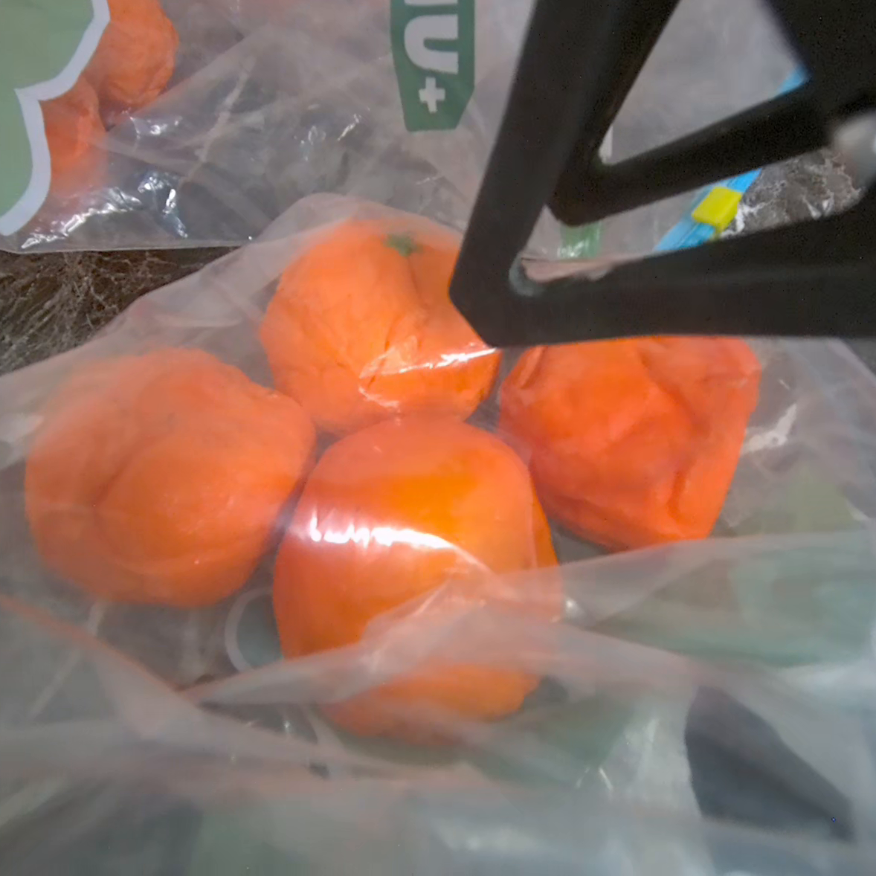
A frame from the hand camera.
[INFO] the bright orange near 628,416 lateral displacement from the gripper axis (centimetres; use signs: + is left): -4.6
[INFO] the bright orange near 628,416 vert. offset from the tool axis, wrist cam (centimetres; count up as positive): 3.4
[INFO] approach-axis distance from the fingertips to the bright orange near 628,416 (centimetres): 5.1
